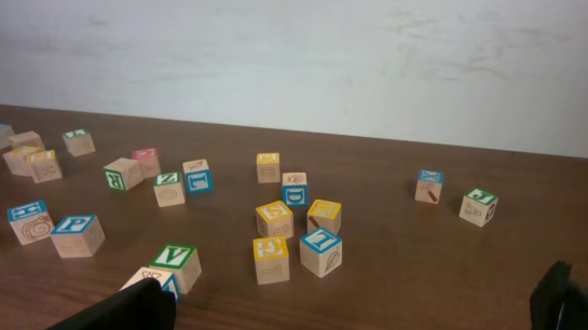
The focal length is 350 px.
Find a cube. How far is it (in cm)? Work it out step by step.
Pixel: (30, 221)
Endpoints: (25, 205), (37, 240)
Apparent span = √((37 − 25)² + (240 − 205)²) = 37 px
Physical span ≈ 4.0 cm
Distance from the camera = focal length × physical span / apparent span = 350 × 4.0 / 37 = 37.8 cm
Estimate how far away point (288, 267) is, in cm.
32.5
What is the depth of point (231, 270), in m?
0.341
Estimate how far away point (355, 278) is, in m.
0.336
